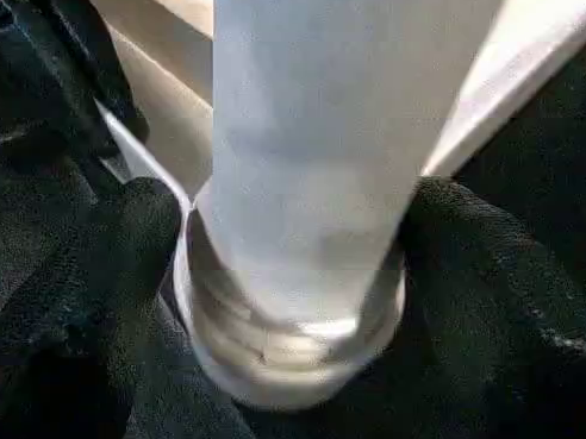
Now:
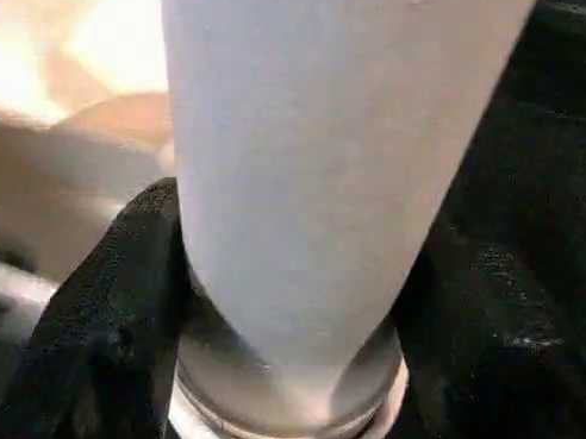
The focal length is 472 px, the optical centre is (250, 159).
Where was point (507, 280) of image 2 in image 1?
on the gripper
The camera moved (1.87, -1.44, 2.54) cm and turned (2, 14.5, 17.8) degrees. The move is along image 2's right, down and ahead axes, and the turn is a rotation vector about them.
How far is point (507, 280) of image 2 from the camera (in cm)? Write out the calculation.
Same point in image 1: it moves with the camera, so can't triangulate
Depth by eye ≈ 6.8 cm
